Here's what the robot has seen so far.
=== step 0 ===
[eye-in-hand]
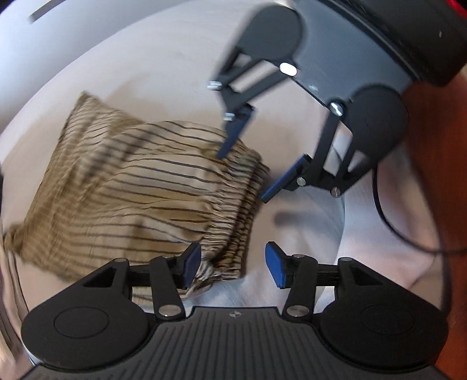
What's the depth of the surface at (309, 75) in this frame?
104 millimetres
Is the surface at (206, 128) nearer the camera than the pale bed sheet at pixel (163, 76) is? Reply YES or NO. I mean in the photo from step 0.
YES
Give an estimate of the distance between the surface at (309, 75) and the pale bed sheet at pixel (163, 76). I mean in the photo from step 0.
361 millimetres
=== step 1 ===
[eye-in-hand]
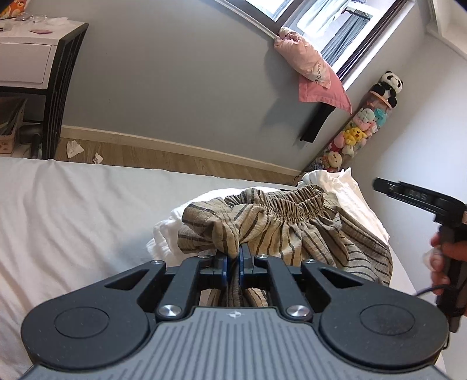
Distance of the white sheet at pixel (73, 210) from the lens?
244 millimetres
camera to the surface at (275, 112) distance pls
1407 millimetres
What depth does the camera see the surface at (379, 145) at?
1731 millimetres
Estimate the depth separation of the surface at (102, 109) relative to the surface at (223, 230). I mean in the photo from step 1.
758 millimetres
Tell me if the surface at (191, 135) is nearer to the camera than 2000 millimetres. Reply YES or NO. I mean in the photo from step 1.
YES
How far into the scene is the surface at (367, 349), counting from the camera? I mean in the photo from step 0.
38 millimetres
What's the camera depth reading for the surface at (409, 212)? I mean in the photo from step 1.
1480 millimetres
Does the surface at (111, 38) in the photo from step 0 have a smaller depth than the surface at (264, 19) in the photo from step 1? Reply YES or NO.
YES
